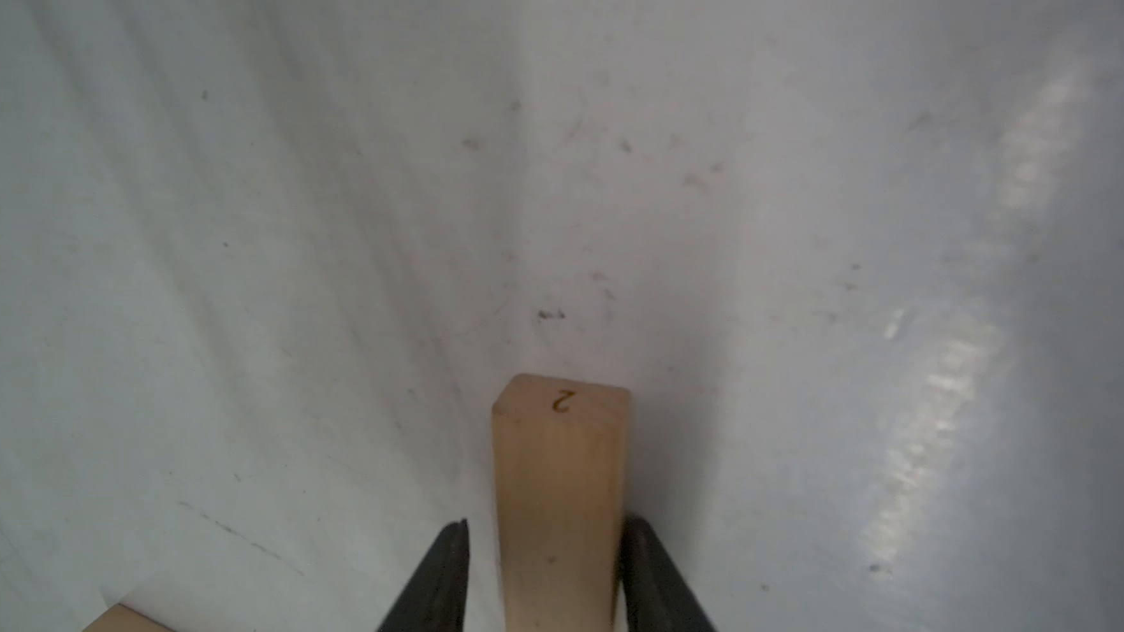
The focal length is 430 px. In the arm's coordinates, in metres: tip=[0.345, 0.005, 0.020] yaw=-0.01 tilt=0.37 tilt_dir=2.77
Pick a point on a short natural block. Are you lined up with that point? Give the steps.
Short natural block: pixel (560, 515)
Spot straight below the gripper: (548, 544)
Gap right in the picture ~ 0.006 m
Gap up in the picture ~ 0.018 m
Picture right, in the arm's axes = (cos(yaw), sin(yaw)) = (cos(-0.01), sin(-0.01)) = (1.000, -0.010)
Picture up, in the arm's axes = (-sin(yaw), cos(yaw)) = (0.010, 1.000)
Move = gap right * picture right + gap up * picture up = 0.006 * (1.000, -0.010) + 0.018 * (0.010, 1.000) = (0.006, 0.018) m
New position = tip + move = (0.345, 0.005) + (0.006, 0.018) = (0.351, 0.023) m
Length of the move = sqrt(0.006**2 + 0.018**2) = 0.019 m
Lined up (within 0.02 m)? 0.019 < 0.02, so yes
